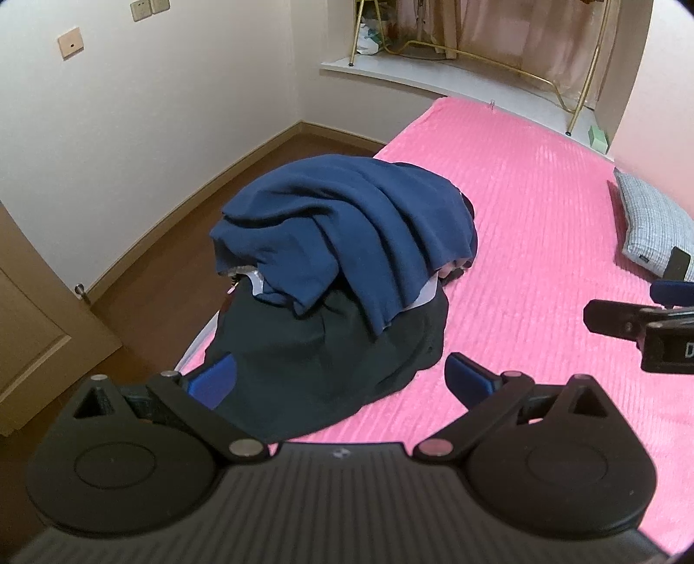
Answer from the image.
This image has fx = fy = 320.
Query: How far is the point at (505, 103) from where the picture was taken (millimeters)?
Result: Roughly 1145 mm from the viewpoint.
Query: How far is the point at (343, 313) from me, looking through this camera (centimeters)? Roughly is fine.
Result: Somewhere near 49 cm.
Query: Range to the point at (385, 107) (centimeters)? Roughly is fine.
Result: Approximately 155 cm.
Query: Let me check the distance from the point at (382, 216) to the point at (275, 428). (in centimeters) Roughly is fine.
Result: 36 cm or so.
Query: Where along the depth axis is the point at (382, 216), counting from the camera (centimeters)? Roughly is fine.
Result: 45 cm or so.
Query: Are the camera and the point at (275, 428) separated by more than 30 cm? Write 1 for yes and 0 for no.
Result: 1
